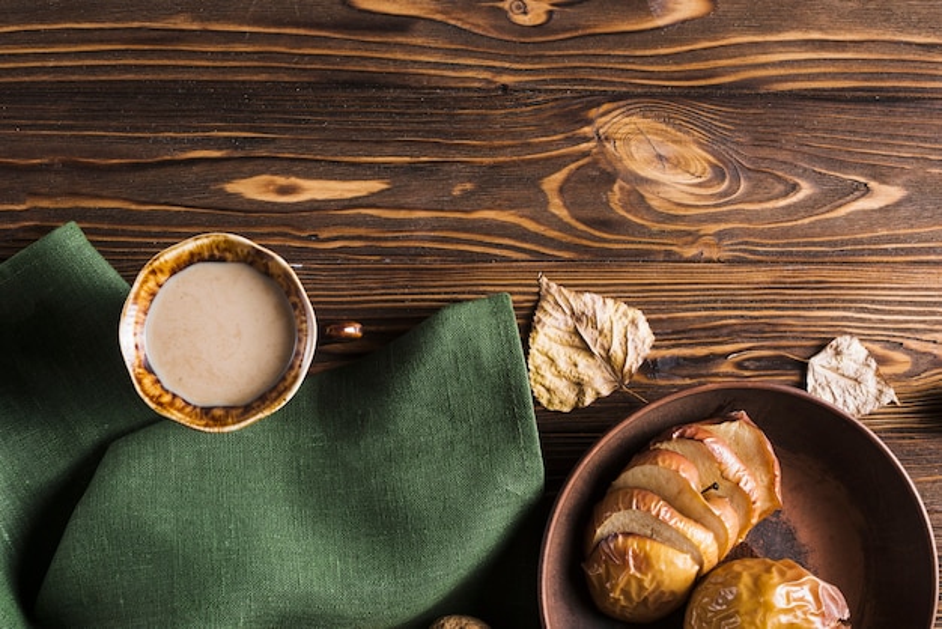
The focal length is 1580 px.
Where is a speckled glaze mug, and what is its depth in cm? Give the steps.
Location: (217, 333)
Edge pixels: (188, 425), (246, 238)
Size in the image = √((246 − 188)² + (425 − 238)²) = 196 px
True size ≈ 8.3 cm
Depth = focal length × true size ÷ size in the image = 1580 × 8.3 ÷ 196 = 66.9 cm
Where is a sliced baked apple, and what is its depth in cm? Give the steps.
Location: (652, 524)
Edge pixels: (596, 506), (718, 546)
Size in the image = √((718 − 596)² + (546 − 506)²) = 128 px
True size ≈ 5.6 cm
Depth = focal length × true size ÷ size in the image = 1580 × 5.6 ÷ 128 = 69.1 cm
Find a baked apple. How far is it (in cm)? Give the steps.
Location: (679, 515)
Edge pixels: (596, 604), (759, 429)
Size in the image = √((759 − 596)² + (604 − 429)²) = 239 px
True size ≈ 10.4 cm
Depth = focal length × true size ÷ size in the image = 1580 × 10.4 ÷ 239 = 68.8 cm
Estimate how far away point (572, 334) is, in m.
0.734
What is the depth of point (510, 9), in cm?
73.4
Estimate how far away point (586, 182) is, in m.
0.739
